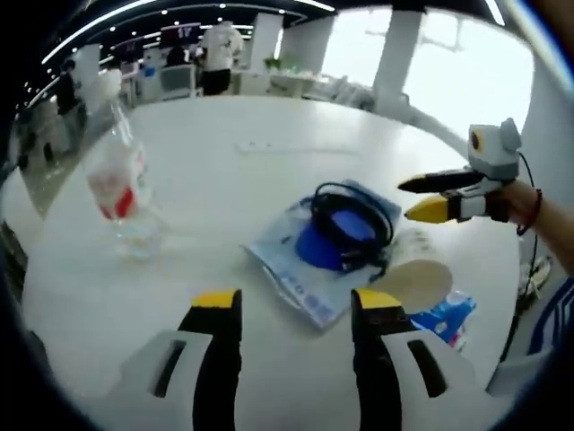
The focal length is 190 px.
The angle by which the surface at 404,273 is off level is 75°.
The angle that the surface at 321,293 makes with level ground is 14°.
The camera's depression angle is 44°.
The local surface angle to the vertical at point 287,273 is 53°.
